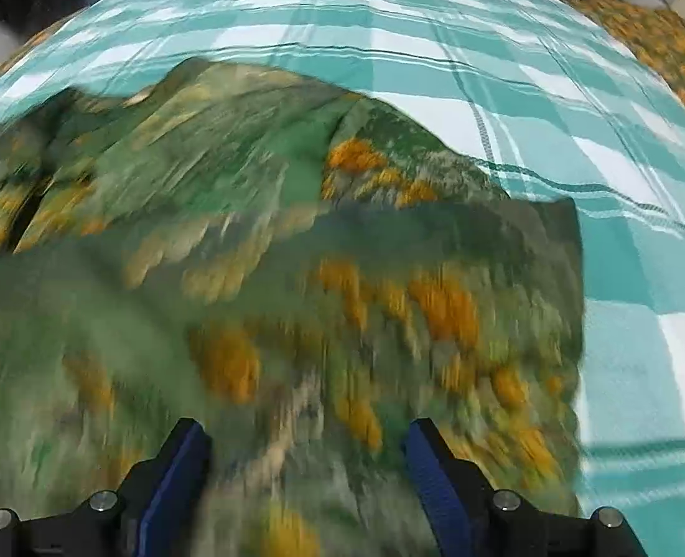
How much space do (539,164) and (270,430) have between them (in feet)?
0.812

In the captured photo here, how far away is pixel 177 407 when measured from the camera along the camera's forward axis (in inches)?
4.01

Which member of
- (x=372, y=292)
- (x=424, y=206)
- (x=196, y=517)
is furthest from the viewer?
(x=424, y=206)

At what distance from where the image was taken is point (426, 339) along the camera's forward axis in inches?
4.68

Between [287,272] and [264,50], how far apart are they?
1.010 ft

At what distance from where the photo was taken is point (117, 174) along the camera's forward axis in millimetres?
178

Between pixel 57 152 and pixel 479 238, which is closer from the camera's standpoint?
pixel 479 238

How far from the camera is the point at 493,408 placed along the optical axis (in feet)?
0.368

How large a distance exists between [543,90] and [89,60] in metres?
0.547

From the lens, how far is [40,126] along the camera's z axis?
0.703 ft

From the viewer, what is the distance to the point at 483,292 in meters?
0.130

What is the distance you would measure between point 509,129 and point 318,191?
0.195 m

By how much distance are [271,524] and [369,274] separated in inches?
3.32

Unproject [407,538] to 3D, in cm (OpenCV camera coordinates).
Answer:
(1.9, 6.9, 8.5)

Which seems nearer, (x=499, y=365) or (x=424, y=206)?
(x=499, y=365)

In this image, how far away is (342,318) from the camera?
12.1cm

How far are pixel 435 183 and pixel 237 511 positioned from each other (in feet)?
0.479

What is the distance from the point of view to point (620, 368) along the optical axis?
0.489 ft

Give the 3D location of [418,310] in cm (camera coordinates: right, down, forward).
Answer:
(2.5, 1.0, 12.3)

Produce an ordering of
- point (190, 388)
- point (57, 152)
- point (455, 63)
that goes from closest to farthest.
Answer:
1. point (190, 388)
2. point (57, 152)
3. point (455, 63)

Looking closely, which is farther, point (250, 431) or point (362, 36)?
point (362, 36)

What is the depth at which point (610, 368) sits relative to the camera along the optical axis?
0.149m

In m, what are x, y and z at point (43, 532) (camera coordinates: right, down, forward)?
(-0.063, 0.052, 0.048)
